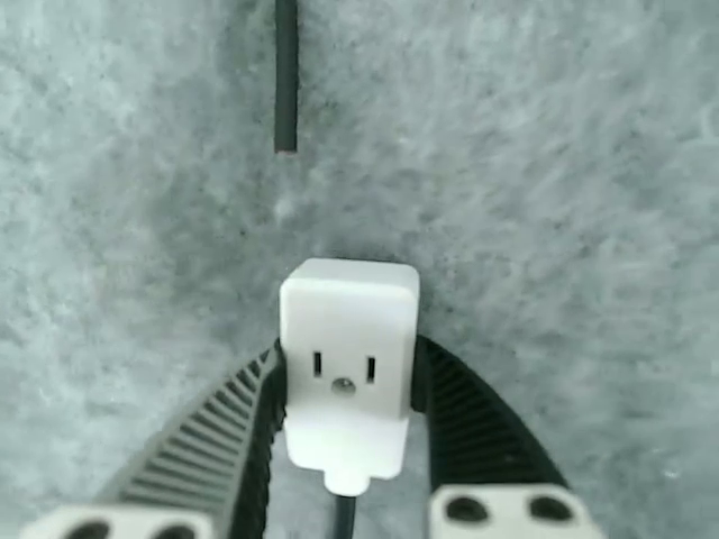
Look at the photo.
Input: Next: overall length of the white outlet socket. [centimeters] Digits only.
Output: 5.8
Input: Does a 4cm opening suffice to grasp the white outlet socket across its width?
Output: yes
